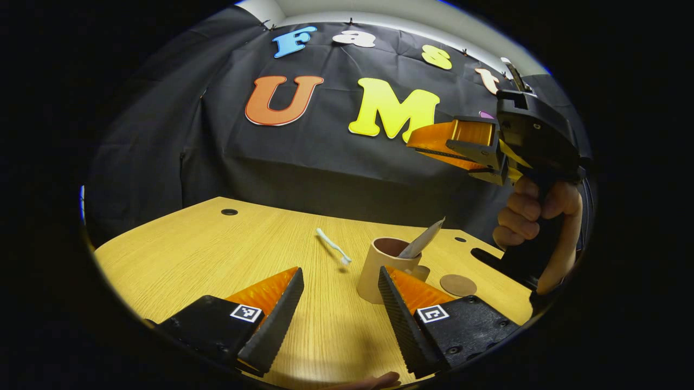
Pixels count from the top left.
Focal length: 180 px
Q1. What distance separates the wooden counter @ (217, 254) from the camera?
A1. 8.6 inches

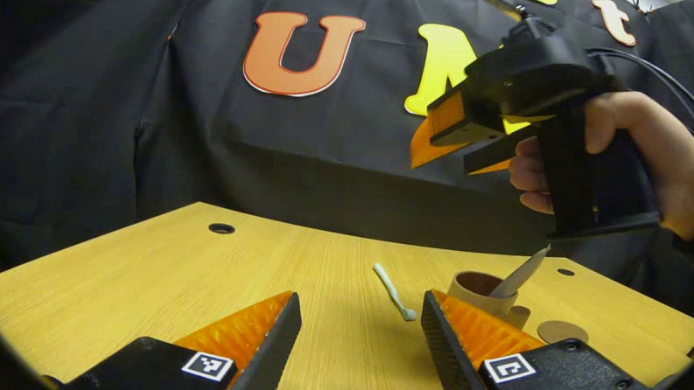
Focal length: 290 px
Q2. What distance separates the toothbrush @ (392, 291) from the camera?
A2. 14.7 inches

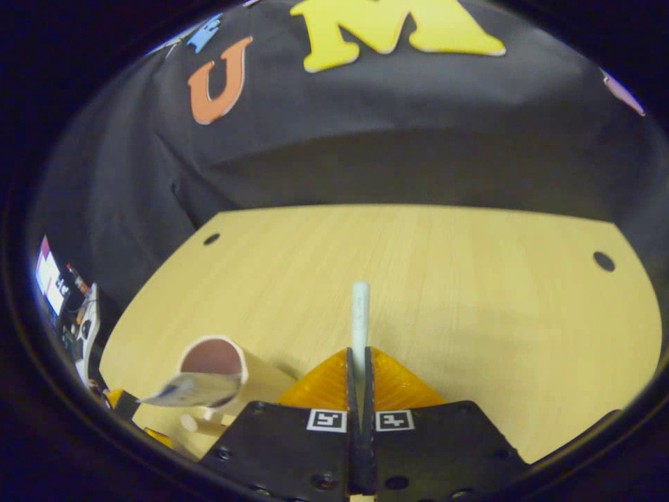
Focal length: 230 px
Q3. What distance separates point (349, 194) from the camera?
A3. 17.7 inches

